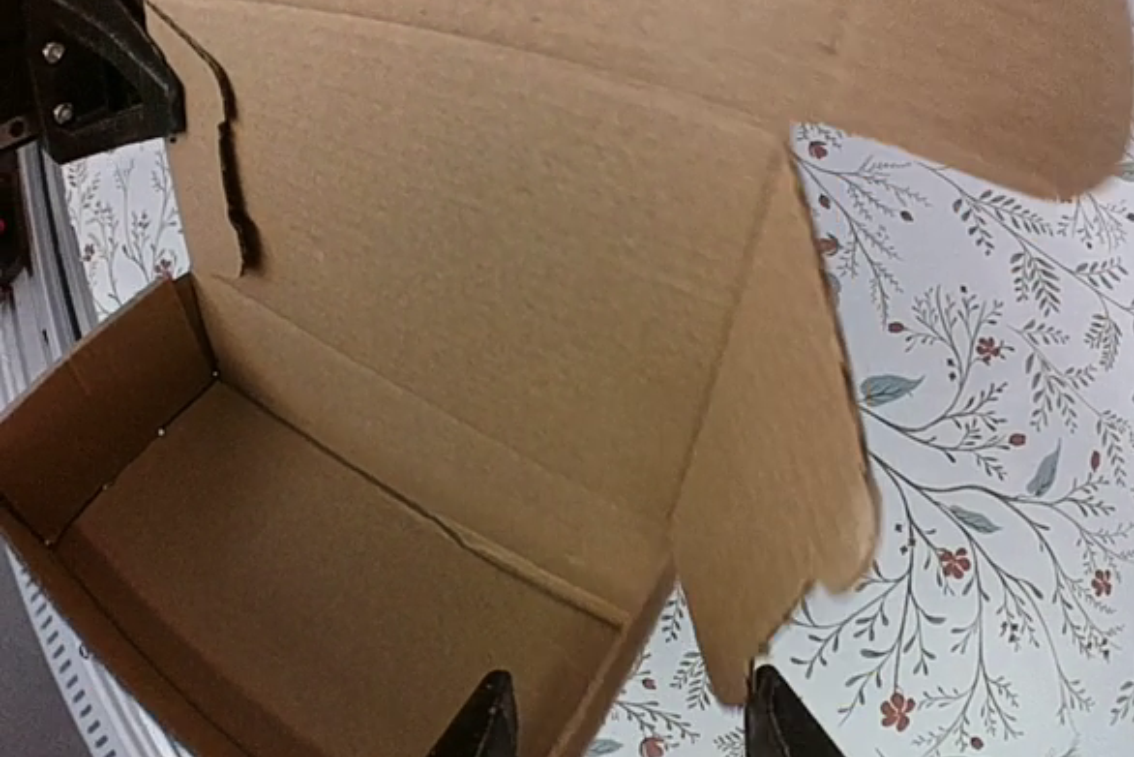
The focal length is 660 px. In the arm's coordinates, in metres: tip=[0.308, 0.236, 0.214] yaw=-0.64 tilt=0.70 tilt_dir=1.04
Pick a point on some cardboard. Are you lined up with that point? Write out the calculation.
Cardboard: pixel (492, 366)
Spot straight below the gripper: (673, 590)
Gap right in the picture ~ -0.030 m
Gap up in the picture ~ 0.062 m
Picture right, in the arm's axes = (cos(yaw), sin(yaw)) = (cos(-0.64), sin(-0.64)) = (0.802, -0.597)
Picture up, in the arm's axes = (-sin(yaw), cos(yaw)) = (0.597, 0.802)
Move = gap right * picture right + gap up * picture up = -0.030 * (0.802, -0.597) + 0.062 * (0.597, 0.802) = (0.013, 0.068) m
Target = tip + move = (0.308, 0.236) + (0.013, 0.068) = (0.321, 0.304) m
Distance to move = sqrt(0.013**2 + 0.068**2) = 0.069 m
Lined up (within 0.02 m)? 0.069 >= 0.02, so no
